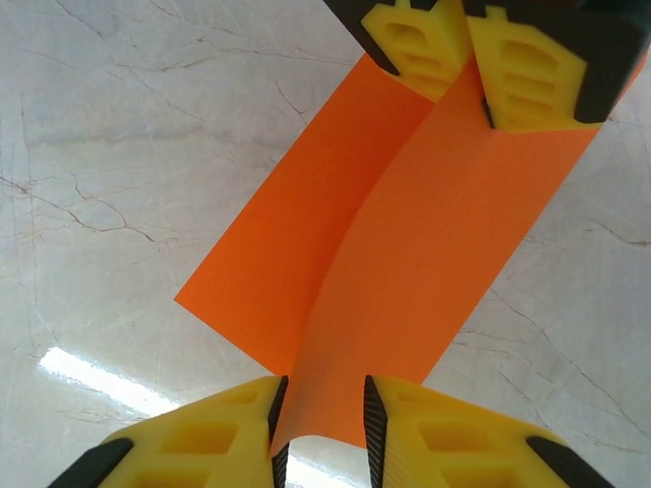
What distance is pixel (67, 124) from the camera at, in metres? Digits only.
0.153
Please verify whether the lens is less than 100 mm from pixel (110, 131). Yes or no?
No.
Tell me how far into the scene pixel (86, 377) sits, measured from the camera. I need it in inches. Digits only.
5.8
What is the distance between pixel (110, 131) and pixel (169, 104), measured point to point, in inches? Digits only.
1.0
